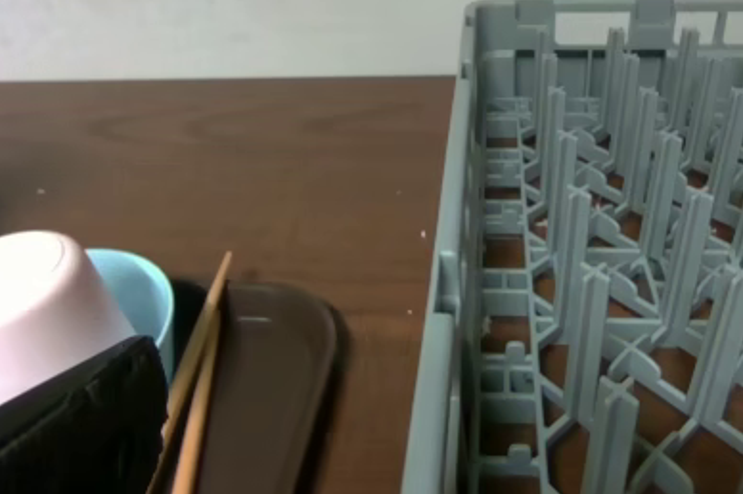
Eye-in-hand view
Prompt: Which of these is nearer to the robot's fingertips: the pale round cup seen at (20, 314) or the tray seen at (696, 134)?
Response: pale round cup

